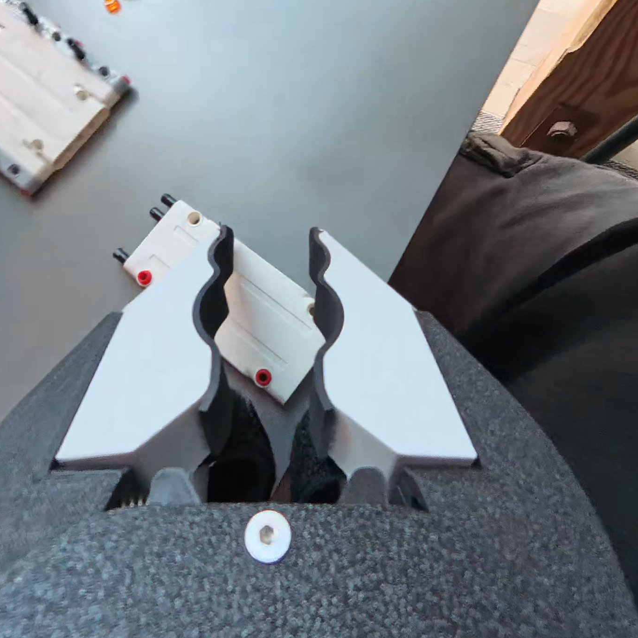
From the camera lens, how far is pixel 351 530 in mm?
55

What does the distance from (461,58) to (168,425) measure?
0.192 metres

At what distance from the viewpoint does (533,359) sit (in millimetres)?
212

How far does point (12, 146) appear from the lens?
152 mm

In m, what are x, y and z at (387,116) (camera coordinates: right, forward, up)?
(0.029, 0.163, 0.092)

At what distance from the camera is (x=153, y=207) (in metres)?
0.159

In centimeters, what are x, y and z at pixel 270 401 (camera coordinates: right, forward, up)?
(-2.1, 15.2, -3.1)

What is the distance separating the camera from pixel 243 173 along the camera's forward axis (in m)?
0.161

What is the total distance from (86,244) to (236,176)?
0.076 m

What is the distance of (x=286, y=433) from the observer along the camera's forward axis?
15.0 cm

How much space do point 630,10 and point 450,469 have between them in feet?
2.548

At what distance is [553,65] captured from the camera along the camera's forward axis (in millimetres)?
666

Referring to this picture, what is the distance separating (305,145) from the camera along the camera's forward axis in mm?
162

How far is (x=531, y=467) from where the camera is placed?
0.230ft

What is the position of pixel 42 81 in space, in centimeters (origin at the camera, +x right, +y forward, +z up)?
(-13.5, 15.4, 11.6)
